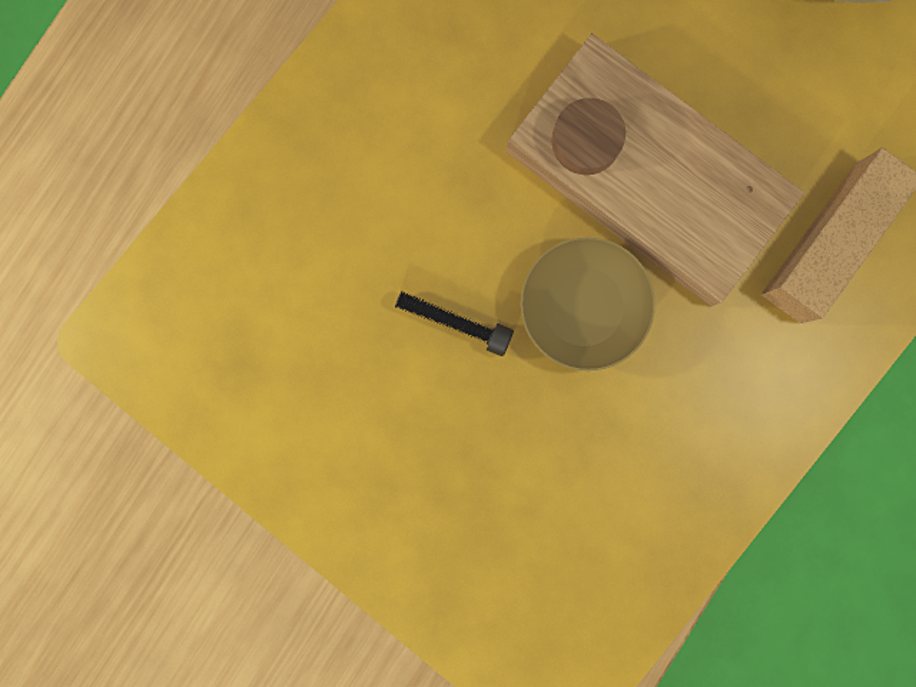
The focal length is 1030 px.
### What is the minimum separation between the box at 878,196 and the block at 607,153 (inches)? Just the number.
0.8

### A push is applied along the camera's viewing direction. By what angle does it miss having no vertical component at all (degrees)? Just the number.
87

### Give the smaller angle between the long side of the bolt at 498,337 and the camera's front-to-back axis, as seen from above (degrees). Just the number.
67

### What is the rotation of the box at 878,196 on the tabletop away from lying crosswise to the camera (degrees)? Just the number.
53

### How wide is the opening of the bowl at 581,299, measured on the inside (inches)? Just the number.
3.1

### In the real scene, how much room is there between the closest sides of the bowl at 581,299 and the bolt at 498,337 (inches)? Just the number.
0.4

